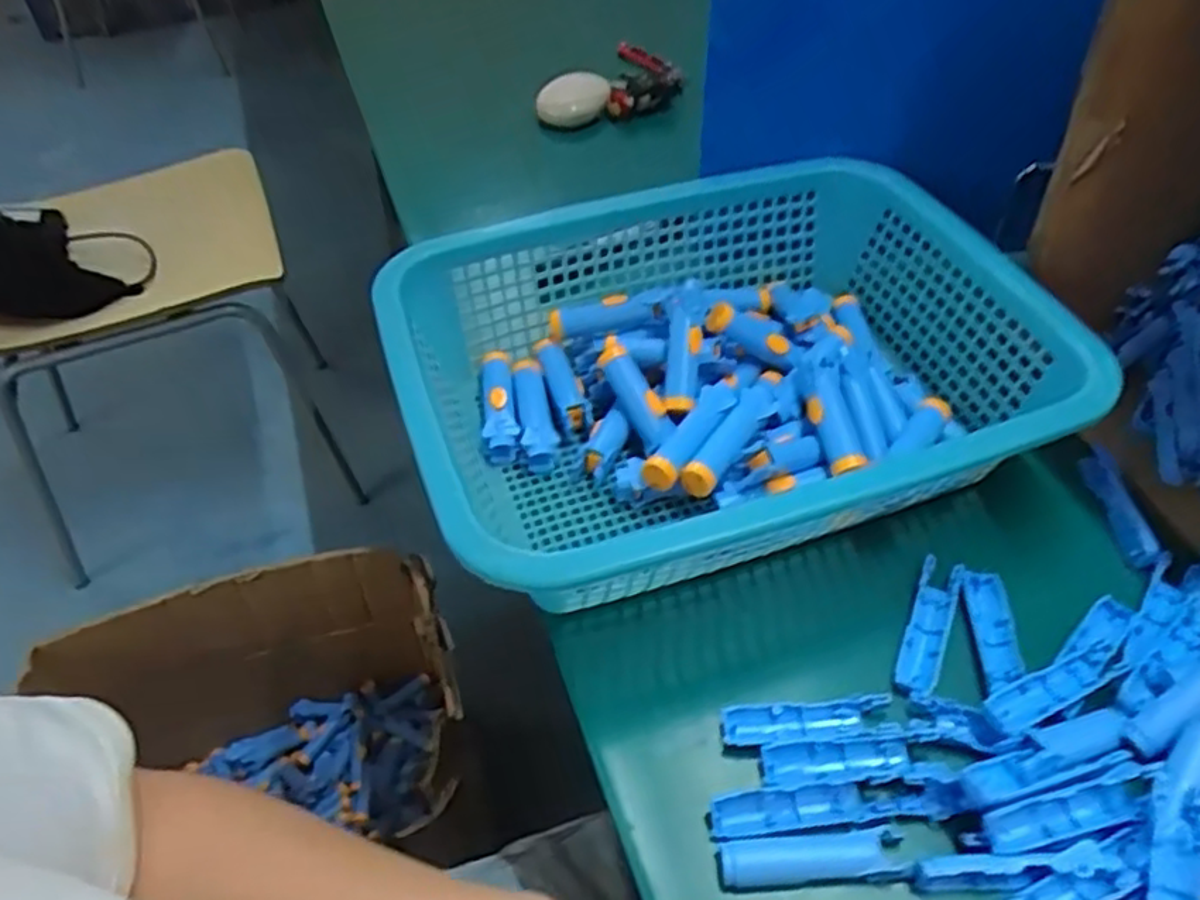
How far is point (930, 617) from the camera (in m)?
0.42
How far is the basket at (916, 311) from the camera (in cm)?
48.6
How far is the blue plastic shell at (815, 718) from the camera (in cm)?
39.1
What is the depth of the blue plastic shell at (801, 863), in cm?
34.9
